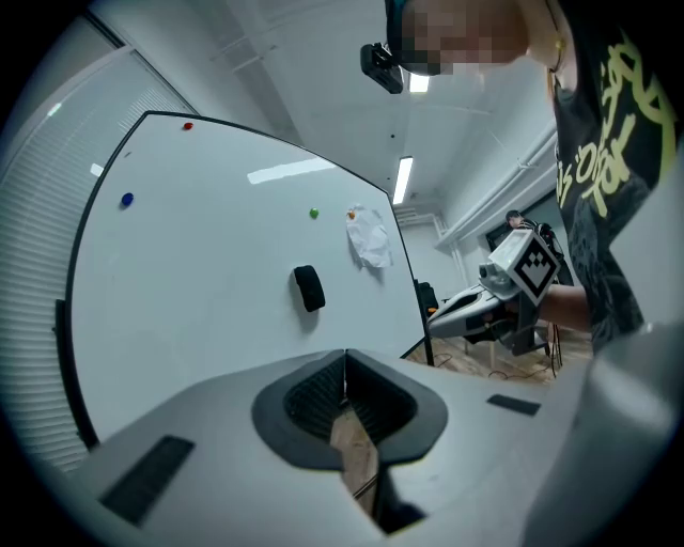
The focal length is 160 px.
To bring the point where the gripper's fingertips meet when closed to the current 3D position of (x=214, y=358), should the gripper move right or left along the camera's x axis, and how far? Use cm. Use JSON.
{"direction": "left", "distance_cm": 24.4}

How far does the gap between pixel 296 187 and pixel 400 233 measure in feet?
2.03

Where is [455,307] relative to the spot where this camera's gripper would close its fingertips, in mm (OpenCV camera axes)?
(176, 2, 114)

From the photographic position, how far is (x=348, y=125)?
1819 millimetres

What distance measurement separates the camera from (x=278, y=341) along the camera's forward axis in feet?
1.07

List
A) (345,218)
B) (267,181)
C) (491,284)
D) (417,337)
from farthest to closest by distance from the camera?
(417,337)
(345,218)
(267,181)
(491,284)

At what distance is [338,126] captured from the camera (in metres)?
1.83

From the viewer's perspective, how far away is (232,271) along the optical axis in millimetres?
305

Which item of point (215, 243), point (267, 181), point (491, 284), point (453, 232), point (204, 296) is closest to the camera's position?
point (491, 284)

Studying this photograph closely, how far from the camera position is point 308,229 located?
46.7 cm

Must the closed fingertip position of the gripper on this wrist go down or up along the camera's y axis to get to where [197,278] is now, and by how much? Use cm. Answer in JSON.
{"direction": "up", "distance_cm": 4.2}

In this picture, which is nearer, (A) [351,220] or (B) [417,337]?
(A) [351,220]

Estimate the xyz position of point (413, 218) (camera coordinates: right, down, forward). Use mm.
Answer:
(1698, -1279, 3517)

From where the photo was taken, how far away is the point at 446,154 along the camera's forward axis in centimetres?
211.9

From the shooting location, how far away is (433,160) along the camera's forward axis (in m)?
2.31

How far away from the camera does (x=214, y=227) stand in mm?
298

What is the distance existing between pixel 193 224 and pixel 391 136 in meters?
2.82

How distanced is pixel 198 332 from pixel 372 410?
32.2 cm

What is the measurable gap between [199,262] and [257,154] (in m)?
0.39

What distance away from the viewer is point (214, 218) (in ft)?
0.99

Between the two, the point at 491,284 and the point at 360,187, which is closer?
the point at 491,284

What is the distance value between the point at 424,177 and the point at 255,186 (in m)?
3.46

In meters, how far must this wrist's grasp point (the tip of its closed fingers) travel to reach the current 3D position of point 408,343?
0.64

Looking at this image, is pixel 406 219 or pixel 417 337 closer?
pixel 417 337

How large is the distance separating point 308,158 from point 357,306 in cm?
59.6

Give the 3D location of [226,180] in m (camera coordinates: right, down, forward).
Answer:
(-0.299, -0.242, 0.335)

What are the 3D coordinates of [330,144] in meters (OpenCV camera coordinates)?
(-0.158, -1.999, 2.132)
